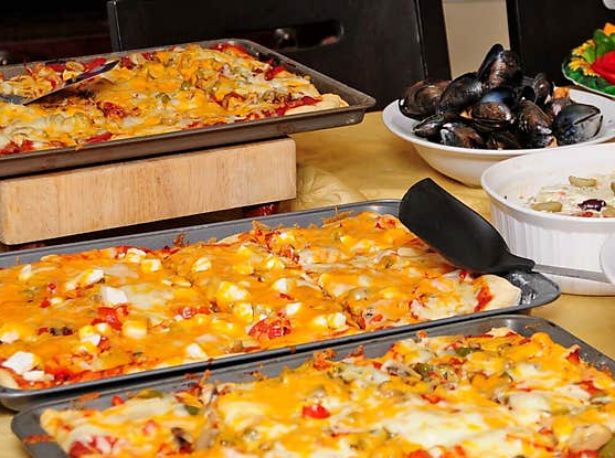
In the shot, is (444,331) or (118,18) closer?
(444,331)

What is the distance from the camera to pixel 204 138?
1866 millimetres

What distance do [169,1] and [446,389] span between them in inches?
57.6

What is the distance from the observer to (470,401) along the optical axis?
1237mm

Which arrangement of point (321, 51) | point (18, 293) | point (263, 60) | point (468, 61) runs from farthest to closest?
point (468, 61) > point (321, 51) > point (263, 60) > point (18, 293)

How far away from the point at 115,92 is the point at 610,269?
39.4 inches

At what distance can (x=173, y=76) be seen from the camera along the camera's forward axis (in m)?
2.15

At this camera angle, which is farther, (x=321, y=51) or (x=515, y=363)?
(x=321, y=51)

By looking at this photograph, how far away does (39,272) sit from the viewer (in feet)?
5.21

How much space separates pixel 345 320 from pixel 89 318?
278 millimetres

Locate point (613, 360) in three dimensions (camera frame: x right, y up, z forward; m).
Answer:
(0.32, -0.14, 1.35)

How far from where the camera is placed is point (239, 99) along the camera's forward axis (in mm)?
2022

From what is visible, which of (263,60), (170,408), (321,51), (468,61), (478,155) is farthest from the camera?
(468,61)

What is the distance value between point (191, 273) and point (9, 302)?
0.71 ft

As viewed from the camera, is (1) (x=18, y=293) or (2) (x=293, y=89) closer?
(1) (x=18, y=293)

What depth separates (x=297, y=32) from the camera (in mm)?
4045

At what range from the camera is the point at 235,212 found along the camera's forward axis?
2.06m

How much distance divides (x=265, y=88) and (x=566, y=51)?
36.2 inches

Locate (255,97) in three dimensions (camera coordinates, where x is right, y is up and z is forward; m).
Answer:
(-0.08, 0.20, 2.03)

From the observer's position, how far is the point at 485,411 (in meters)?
1.21

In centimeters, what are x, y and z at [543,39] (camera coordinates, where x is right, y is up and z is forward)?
(49, 39, 273)

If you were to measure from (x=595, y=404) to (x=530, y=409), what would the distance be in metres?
0.06

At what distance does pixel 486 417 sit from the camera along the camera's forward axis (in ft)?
3.92
